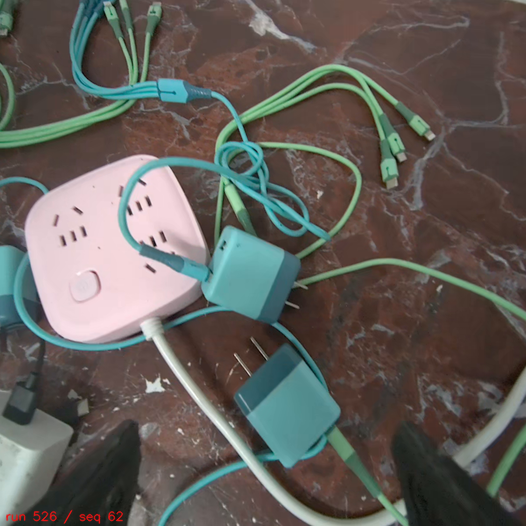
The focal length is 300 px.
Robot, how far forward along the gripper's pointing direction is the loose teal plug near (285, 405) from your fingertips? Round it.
2 inches
